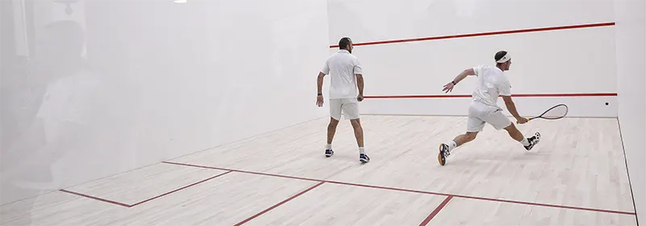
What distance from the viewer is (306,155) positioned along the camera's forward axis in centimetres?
362

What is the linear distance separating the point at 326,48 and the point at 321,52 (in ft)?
0.54

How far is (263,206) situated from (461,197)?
96 centimetres

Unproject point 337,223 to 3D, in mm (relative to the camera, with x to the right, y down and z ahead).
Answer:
(64, 470, 2043)

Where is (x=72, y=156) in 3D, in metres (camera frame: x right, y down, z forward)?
(-1.61, 0.28, 3.08)

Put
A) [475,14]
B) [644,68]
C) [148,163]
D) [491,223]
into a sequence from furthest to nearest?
1. [475,14]
2. [148,163]
3. [491,223]
4. [644,68]

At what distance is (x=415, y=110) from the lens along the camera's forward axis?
5727 mm

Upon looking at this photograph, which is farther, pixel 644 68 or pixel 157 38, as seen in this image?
pixel 157 38

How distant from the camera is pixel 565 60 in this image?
479cm

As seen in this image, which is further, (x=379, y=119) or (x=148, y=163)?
(x=379, y=119)

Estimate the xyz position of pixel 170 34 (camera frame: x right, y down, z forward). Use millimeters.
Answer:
(-1212, -627, 3816)

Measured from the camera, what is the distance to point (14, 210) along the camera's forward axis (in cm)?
259

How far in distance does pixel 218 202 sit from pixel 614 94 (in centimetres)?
398

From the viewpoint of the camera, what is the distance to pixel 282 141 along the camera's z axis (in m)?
4.31

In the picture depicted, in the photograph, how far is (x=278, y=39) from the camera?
5.16 m

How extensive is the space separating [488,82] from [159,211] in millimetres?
2057

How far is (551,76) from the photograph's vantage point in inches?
192

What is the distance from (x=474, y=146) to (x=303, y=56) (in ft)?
8.59

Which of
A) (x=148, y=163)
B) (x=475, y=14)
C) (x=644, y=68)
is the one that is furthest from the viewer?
(x=475, y=14)

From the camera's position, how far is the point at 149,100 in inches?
143

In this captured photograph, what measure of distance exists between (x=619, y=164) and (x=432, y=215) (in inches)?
54.4

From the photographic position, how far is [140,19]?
140 inches

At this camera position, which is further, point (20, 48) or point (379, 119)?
point (379, 119)
